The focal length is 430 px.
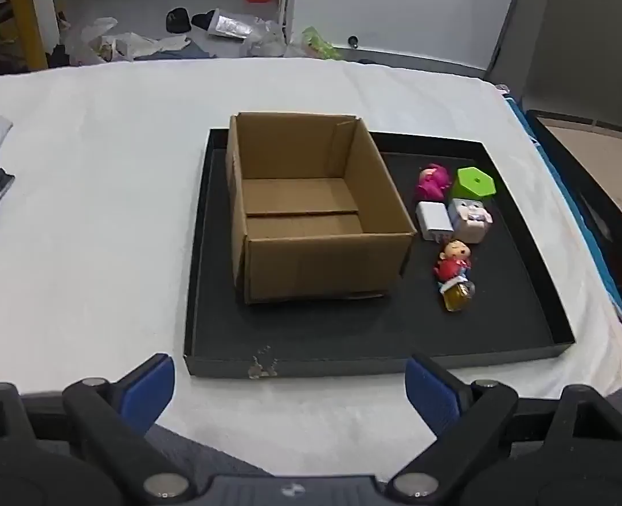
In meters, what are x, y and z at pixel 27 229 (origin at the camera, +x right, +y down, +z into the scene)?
(-0.369, -0.032, 0.473)

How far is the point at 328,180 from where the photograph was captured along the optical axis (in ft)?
1.80

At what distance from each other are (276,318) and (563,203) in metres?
0.49

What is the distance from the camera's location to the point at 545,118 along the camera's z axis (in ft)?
2.58

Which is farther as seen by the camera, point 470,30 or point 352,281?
point 470,30

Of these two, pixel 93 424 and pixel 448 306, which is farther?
pixel 448 306

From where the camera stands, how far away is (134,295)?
432mm

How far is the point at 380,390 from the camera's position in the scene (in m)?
0.40

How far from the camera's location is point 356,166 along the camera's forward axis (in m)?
0.51

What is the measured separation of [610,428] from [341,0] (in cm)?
179.5

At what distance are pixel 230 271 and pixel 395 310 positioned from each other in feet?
0.60

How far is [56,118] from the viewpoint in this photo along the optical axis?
62.5 cm

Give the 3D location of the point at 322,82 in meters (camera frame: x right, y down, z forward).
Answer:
(0.023, -0.312, 0.744)

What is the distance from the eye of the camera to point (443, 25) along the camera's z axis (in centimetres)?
160.9

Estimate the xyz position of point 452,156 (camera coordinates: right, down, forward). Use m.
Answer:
(0.224, -0.152, 0.642)

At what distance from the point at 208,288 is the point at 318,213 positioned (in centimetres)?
15.9

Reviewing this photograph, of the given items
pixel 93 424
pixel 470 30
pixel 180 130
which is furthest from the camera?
pixel 470 30

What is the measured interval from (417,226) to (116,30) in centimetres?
204.0

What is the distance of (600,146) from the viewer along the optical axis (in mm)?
804

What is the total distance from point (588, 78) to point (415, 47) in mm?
999

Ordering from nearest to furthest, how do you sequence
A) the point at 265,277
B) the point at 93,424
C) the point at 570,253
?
1. the point at 93,424
2. the point at 265,277
3. the point at 570,253

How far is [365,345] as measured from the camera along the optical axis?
42.6 cm

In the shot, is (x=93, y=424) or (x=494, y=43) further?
(x=494, y=43)
